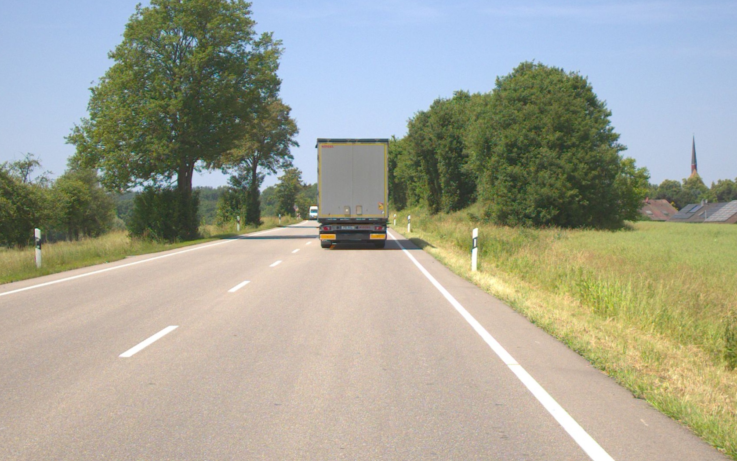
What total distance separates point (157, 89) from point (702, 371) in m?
62.8

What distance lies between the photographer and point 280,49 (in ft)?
259

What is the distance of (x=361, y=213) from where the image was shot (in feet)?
175

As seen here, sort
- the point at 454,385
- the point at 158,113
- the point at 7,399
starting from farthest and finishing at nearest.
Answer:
the point at 158,113, the point at 454,385, the point at 7,399

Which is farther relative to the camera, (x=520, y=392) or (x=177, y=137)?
(x=177, y=137)

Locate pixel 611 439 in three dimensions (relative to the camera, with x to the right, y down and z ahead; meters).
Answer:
(1.61, 1.38, 9.99)

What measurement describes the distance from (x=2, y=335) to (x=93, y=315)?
328 cm

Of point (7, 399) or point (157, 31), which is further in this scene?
point (157, 31)

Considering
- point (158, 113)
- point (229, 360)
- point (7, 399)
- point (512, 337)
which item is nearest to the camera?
point (7, 399)

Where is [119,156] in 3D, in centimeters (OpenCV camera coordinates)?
(-1285, -377, 7783)

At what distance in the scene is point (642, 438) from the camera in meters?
10.1

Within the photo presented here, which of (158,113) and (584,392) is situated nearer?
(584,392)

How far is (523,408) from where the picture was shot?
37.9ft

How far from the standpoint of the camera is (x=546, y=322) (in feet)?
64.9

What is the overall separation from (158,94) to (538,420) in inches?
2619

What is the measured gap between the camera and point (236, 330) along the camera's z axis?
61.5 ft

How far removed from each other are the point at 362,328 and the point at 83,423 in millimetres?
8671

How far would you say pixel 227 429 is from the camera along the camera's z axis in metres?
10.5

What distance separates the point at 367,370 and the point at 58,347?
13.0ft

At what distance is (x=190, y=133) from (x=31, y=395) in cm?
6235

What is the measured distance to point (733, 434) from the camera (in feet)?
32.5

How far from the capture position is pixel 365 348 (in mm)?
16343

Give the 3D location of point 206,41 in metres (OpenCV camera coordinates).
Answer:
(-8.01, -9.27, 74.55)
